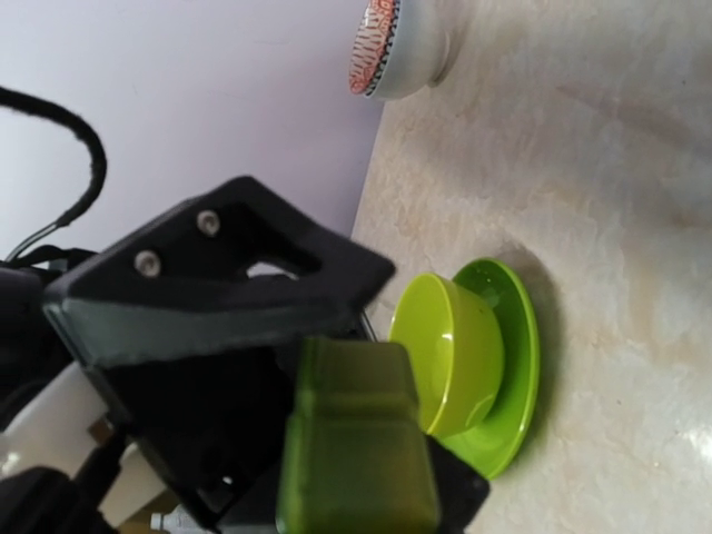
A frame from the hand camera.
Which lies at a shorter distance from the camera: the surface at (517,470) or the surface at (32,29)? Tell me briefly.
The surface at (517,470), it seems.
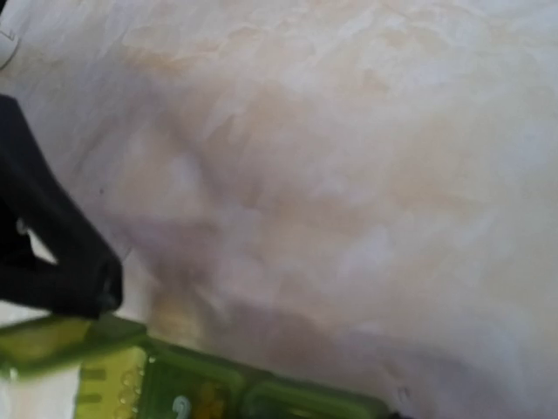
Which lies at a shorter distance from the camera: the surface at (146,160) or the surface at (258,133)? Tell me briefly.
The surface at (258,133), it seems.
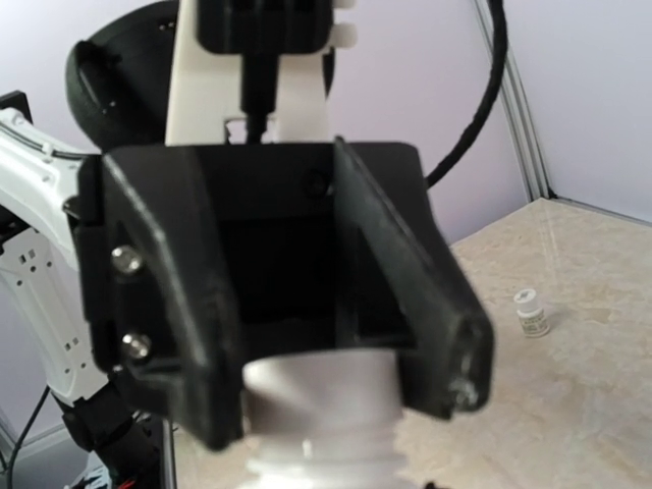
Which lies at a shorter distance from the camera: the surface at (96,203) or the surface at (539,450)? Tell me briefly.
The surface at (96,203), it seems.
